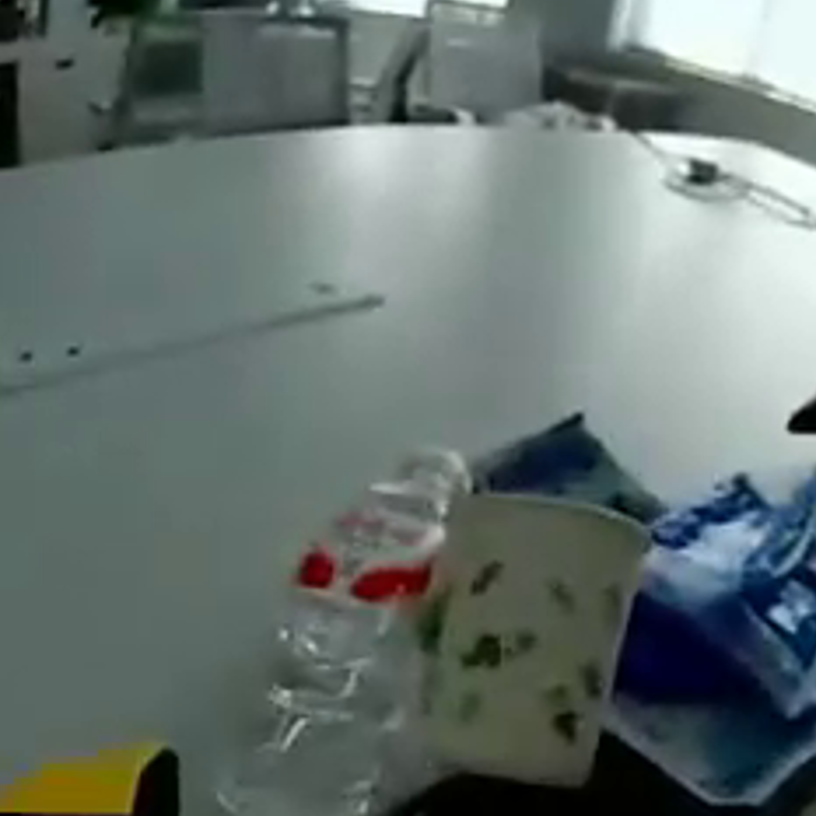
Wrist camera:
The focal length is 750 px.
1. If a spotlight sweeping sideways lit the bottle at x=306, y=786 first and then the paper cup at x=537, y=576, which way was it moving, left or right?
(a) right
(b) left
a
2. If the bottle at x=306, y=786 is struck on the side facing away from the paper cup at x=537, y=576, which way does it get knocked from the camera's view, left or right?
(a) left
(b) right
b
